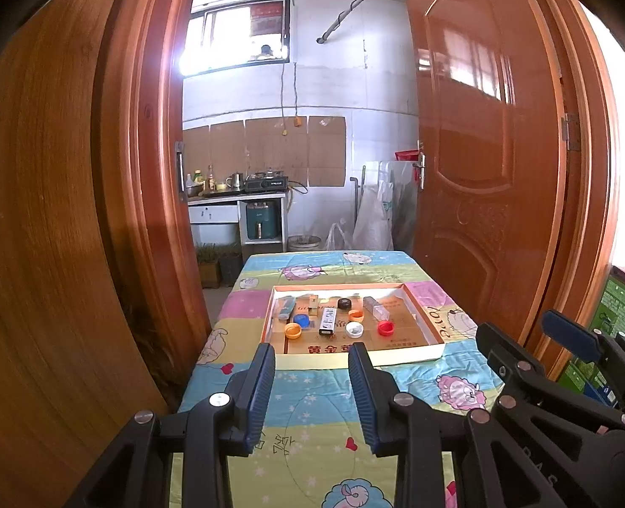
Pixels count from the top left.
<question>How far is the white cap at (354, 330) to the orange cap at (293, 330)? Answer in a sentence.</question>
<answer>The distance separating the white cap at (354, 330) and the orange cap at (293, 330) is roughly 111 mm.</answer>
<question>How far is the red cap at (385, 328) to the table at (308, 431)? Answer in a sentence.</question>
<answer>The distance separating the red cap at (385, 328) and the table at (308, 431) is roughly 249 mm.</answer>
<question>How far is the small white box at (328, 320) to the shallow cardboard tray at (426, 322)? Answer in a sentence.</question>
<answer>The distance separating the small white box at (328, 320) and the shallow cardboard tray at (426, 322) is roughly 186 mm.</answer>
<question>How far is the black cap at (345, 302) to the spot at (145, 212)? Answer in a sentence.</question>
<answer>The distance separating the black cap at (345, 302) and the spot at (145, 212) is roughly 412 mm.</answer>
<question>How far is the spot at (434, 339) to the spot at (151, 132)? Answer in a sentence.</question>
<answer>The distance separating the spot at (434, 339) and the spot at (151, 132) is roughly 544 mm.</answer>
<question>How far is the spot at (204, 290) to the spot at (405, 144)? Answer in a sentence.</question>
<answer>The distance separating the spot at (204, 290) and the spot at (405, 144) is roughly 2235 mm.</answer>
